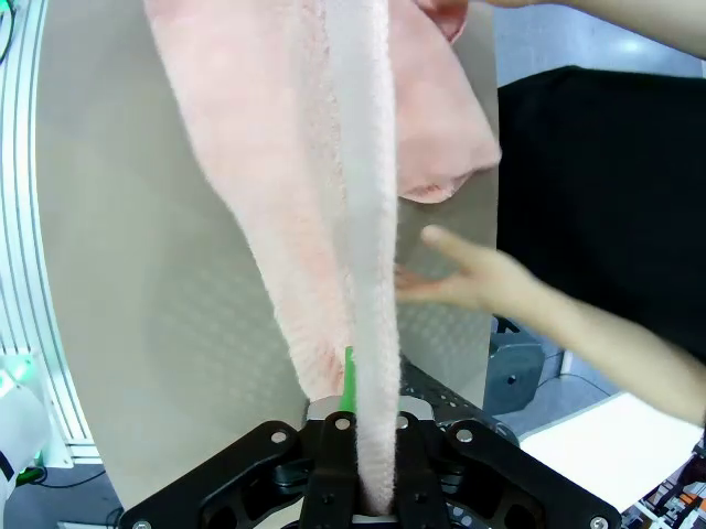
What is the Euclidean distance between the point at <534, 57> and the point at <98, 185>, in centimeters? It comes to 173.3 cm.
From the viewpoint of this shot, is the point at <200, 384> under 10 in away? no
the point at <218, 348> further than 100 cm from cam no
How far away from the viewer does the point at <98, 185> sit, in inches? Roughly 15.1 in.
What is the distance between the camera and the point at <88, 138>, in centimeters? Approximately 36.7 cm.
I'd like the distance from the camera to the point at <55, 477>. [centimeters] Its depth is about 133.6 cm.
